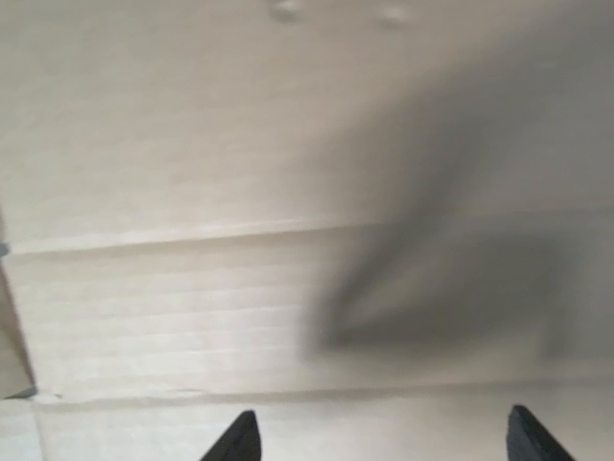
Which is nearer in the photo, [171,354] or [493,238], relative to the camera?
[493,238]

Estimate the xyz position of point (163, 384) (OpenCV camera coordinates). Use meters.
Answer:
(-0.048, 0.050, 0.138)

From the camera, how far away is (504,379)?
4.86 inches

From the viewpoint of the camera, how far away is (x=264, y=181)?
0.380 feet

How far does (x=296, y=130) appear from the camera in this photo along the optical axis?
111 mm

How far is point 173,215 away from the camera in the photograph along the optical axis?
0.410 ft

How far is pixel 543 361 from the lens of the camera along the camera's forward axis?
4.67 inches

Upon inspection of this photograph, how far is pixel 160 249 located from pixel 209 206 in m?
0.022

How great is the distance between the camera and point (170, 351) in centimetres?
13.5

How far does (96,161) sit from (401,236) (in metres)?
0.099

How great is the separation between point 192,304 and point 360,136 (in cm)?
7.6

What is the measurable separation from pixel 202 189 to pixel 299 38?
52mm

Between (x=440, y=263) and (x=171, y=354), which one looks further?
(x=171, y=354)

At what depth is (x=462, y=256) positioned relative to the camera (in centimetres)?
11.2

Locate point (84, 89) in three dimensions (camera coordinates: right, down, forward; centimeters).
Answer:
(-6.6, -4.1, 12.5)

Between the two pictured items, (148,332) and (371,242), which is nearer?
(371,242)

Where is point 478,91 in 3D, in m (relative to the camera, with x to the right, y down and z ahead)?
(0.051, -0.039, 0.098)

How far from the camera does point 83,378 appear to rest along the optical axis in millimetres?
146

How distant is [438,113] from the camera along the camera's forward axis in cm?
10.1

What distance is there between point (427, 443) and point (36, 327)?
148mm

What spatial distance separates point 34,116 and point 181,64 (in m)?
0.050
